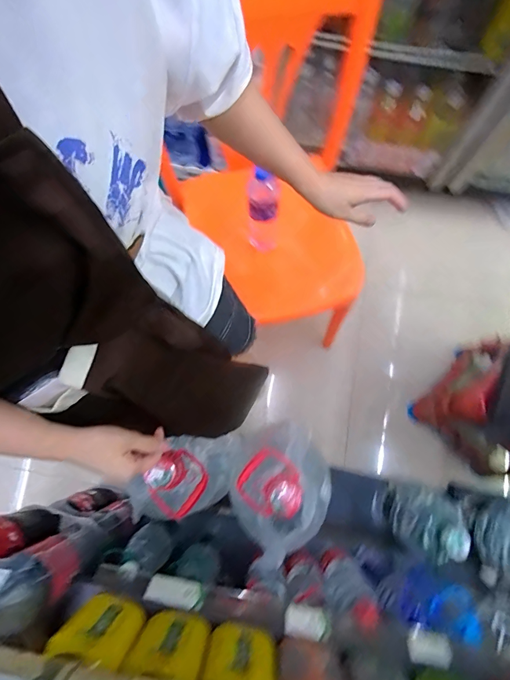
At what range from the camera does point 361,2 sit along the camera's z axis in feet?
1.785

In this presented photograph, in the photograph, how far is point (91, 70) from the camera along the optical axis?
0.190m

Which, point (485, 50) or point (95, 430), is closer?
point (95, 430)

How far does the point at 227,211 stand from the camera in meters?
0.803

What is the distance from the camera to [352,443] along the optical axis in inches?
43.43

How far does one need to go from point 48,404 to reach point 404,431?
102.1cm

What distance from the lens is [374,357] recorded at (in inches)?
46.90

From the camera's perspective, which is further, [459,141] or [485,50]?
[459,141]

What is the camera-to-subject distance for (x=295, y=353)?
1235 mm

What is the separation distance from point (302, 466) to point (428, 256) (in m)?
0.968

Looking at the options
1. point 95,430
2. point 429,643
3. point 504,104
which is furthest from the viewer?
point 504,104

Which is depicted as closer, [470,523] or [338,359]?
[470,523]

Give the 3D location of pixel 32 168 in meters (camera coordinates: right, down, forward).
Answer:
(-0.111, -0.086, 0.181)

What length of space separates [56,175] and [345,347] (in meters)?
1.119

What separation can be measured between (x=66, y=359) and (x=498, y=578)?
42.33 inches

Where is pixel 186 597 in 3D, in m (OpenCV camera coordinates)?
(-0.112, 0.424, 0.594)

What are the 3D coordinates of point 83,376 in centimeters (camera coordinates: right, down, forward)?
(-17.0, 3.6, 35.8)

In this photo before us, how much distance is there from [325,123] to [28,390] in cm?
110.0

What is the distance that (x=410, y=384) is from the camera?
1.137 metres

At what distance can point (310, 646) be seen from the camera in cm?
54.4

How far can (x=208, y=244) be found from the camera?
0.447 meters

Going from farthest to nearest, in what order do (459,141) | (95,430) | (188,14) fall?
(459,141) → (95,430) → (188,14)

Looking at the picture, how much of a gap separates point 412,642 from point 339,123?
95.9 cm
